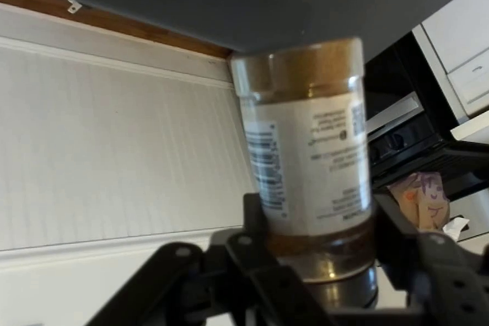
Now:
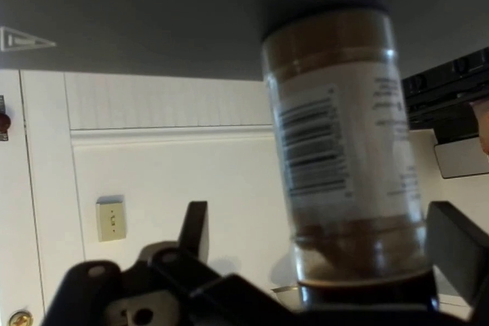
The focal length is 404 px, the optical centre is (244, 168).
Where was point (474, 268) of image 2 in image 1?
on the gripper
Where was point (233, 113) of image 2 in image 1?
[165, 220]
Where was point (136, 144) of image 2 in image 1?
[59, 262]
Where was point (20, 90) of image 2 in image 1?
out of view
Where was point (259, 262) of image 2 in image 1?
out of view
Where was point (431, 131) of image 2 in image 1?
hidden
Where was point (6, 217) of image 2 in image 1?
out of view
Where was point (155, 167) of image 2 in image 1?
[81, 286]
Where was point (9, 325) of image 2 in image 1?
out of view
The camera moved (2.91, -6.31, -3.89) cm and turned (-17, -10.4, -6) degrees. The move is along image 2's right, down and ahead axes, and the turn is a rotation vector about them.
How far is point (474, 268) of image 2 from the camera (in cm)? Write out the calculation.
Match in image 1: it moves with the camera, so can't triangulate
Depth by eye: about 12.8 cm
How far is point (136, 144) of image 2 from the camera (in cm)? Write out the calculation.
Match in image 1: (59, 262)
Lens distortion: small
With the camera's turn undone = (59, 262) rotated by (17, 10.4, 6) degrees = (142, 124)
Disparity in y = 124 - 144 = -20 px
Pixels from centre = 124 - 168 = -44 px
Depth = (focal length * move down - pixels from centre * move ahead) / disparity = (404 * (-6.31) - (-44) * (-3.89)) / (-20) = (-2549.24 - 171.16) / (-20) = -2720.4 / (-20) = 136.0 cm
